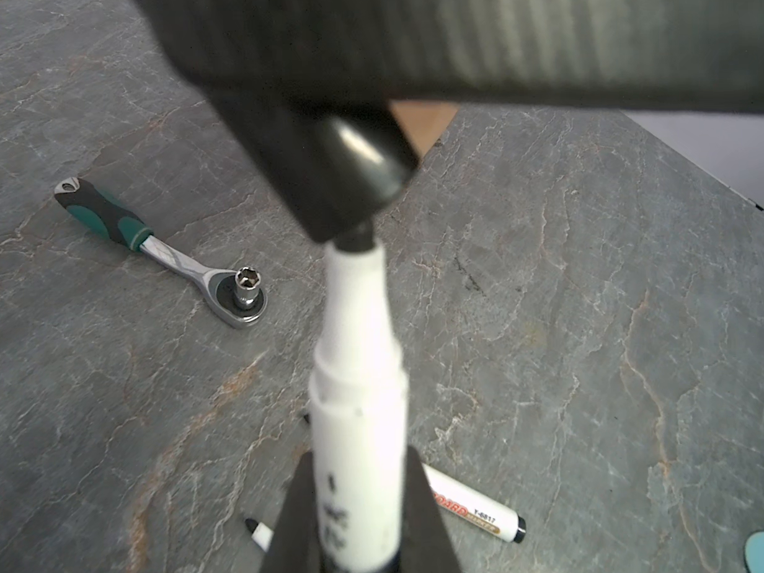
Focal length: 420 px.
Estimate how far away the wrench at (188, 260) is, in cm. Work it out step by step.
Physical size ~ 15.3 cm
Edges: (68, 177), (263, 311)
Apparent size = sqrt((263 - 68)**2 + (311 - 177)**2) = 237 px
Depth = focal length * physical size / apparent size = 420 * 15.3 / 237 = 27.1 cm
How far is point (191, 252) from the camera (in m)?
0.279
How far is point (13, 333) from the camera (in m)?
0.228
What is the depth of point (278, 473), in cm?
21.8
